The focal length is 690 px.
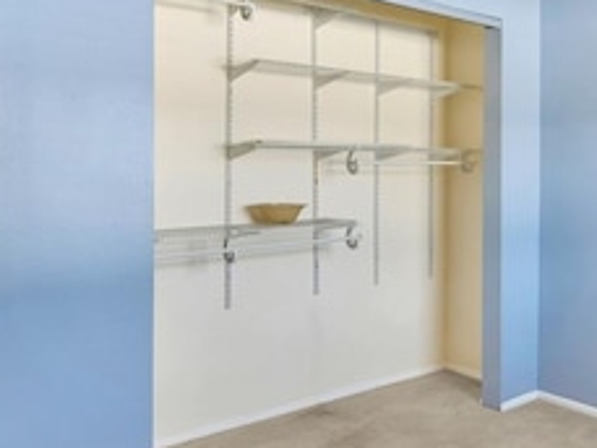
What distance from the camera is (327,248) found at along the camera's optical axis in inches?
150

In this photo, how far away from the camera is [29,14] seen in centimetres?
215

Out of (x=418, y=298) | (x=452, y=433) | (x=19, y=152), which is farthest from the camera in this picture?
(x=418, y=298)

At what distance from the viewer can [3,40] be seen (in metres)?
2.12

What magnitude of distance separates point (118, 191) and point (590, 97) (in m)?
2.39

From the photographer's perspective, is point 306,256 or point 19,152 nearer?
point 19,152

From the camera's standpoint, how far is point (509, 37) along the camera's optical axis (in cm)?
348

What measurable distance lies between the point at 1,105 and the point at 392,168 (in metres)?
2.38

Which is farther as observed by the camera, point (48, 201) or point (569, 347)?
point (569, 347)

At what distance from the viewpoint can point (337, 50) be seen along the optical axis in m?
3.75

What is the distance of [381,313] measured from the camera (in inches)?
159

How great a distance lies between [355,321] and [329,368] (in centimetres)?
29

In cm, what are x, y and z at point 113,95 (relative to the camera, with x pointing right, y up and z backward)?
(-58, 43, -230)

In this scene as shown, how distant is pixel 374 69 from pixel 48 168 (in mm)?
2203

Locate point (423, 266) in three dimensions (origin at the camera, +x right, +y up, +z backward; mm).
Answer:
(794, -254, -4218)

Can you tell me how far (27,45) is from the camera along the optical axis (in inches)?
84.6

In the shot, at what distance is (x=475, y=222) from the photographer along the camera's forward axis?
4.12 meters

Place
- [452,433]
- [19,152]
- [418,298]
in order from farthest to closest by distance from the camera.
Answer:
1. [418,298]
2. [452,433]
3. [19,152]

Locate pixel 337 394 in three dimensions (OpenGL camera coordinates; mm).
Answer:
(242, -922, -3864)

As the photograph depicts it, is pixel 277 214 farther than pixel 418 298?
No

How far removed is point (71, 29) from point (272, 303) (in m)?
1.83

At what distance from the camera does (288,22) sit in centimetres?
356

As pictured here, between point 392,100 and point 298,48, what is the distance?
70 cm
